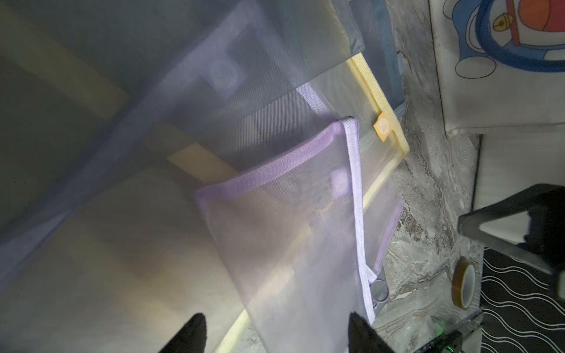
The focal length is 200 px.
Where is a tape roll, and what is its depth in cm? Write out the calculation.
Position in the image: (463, 275)
Edge pixels: (459, 307), (467, 260)
Span in pixels = √((467 - 459)² + (307 - 260)²) = 48 px
Physical span ≈ 8.9 cm
Distance = focal length × physical span / span in pixels = 200 × 8.9 / 48 = 37.1 cm
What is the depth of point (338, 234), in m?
0.191
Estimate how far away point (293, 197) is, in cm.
15.7
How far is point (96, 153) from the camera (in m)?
0.101
